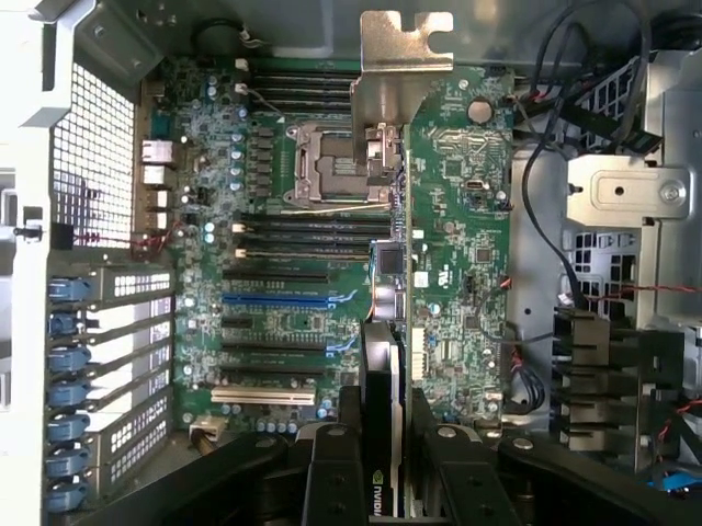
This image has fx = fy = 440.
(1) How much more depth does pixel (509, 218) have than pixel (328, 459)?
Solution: 11 inches.
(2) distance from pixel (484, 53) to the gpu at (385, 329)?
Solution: 12 inches.
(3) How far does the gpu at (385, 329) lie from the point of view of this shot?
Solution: 6 inches.
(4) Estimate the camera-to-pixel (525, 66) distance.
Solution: 14 inches.
